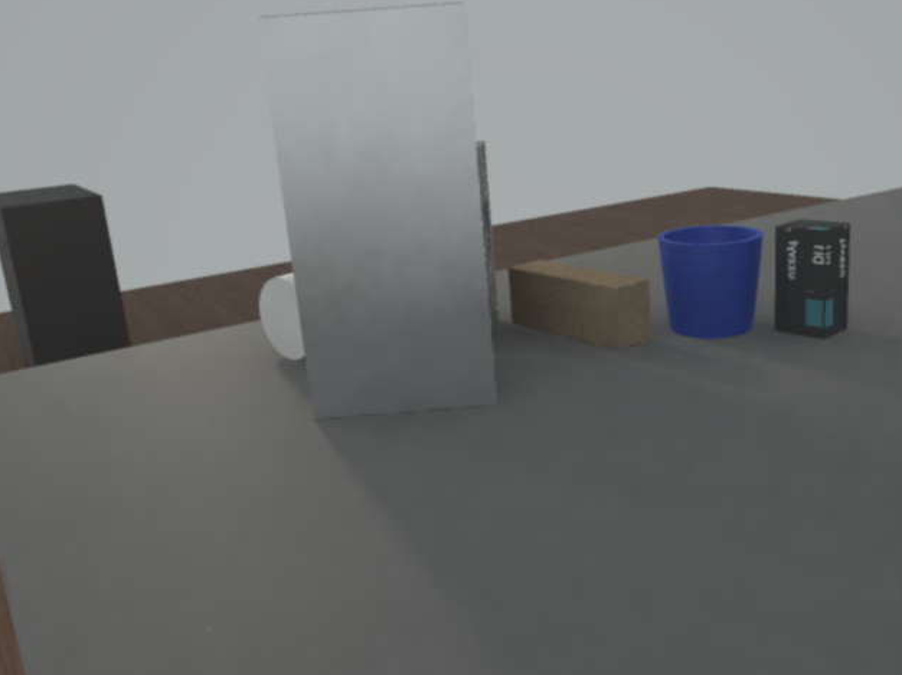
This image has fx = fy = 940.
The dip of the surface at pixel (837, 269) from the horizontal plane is 90°.
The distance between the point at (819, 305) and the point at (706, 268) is 2.9 in.
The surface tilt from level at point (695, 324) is 83°.
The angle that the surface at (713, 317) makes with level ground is 83°.
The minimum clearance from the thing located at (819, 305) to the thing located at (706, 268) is 0.3 in.
